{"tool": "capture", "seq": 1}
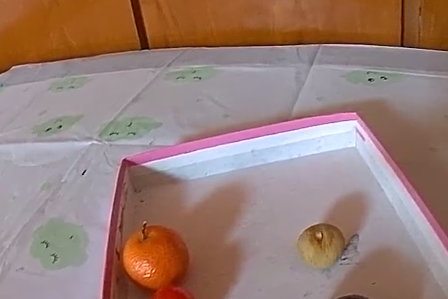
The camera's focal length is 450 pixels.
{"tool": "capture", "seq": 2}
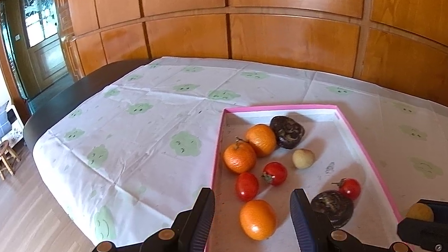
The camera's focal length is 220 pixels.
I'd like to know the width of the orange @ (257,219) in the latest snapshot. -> About 0.034 meters
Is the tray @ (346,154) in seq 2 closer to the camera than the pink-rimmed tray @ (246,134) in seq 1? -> Yes
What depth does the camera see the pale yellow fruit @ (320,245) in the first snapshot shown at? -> About 0.254 meters
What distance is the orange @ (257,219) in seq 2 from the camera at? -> About 0.182 meters
